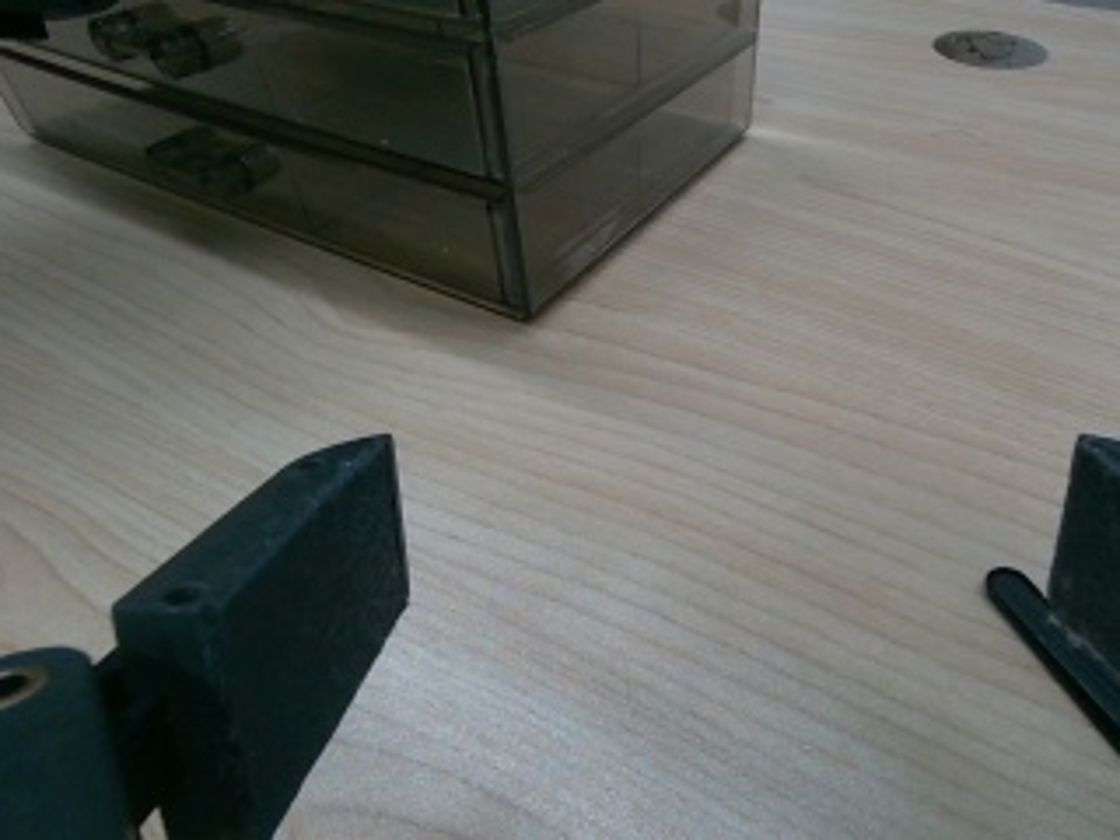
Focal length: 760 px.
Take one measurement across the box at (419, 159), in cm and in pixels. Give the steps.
Physical size ≈ 21.6 cm
Opposite edges: (92, 159), (712, 159)
Apparent size = 712 − 92 = 620 px
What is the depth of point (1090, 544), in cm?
8.8
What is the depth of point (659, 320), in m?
0.200
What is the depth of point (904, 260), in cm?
21.9
